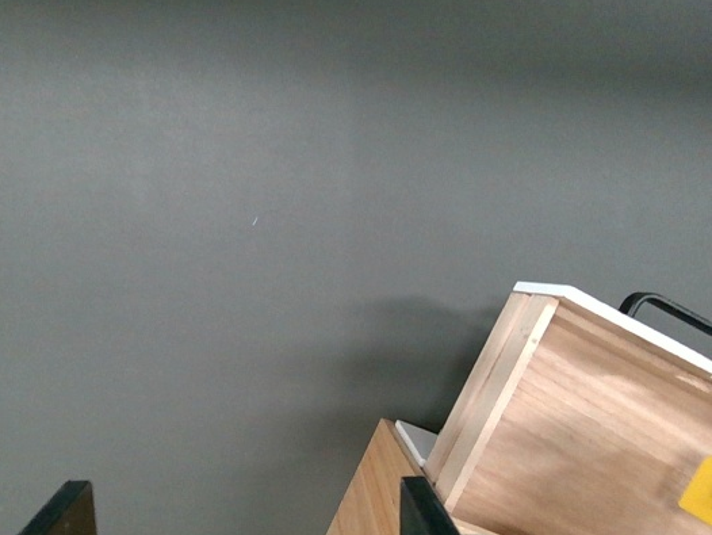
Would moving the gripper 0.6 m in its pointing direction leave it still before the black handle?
No
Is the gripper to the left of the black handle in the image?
Yes
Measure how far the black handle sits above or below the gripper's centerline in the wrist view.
That's 0.050 m up, gripper frame.
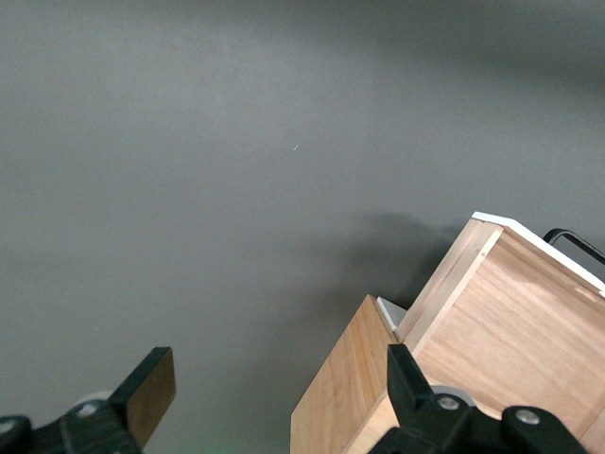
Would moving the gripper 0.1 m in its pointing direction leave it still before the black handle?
Yes
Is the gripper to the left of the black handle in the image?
Yes
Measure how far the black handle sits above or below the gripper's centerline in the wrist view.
That's 0.036 m up, gripper frame.
